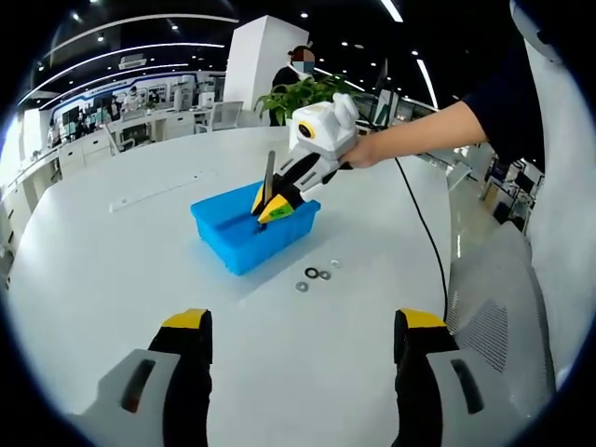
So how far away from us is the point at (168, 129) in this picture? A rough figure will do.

73 inches

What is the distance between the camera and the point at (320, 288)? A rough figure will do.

9 inches

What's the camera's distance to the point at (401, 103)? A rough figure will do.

184 inches

